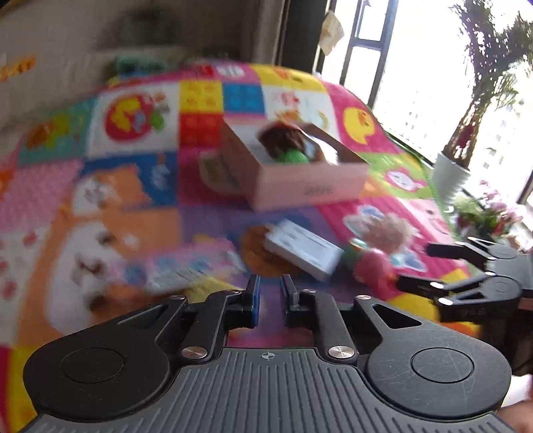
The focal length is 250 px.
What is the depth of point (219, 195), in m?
0.35
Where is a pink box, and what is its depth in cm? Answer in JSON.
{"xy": [269, 187], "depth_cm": 31.6}
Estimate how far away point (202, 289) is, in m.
0.20
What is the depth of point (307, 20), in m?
0.88
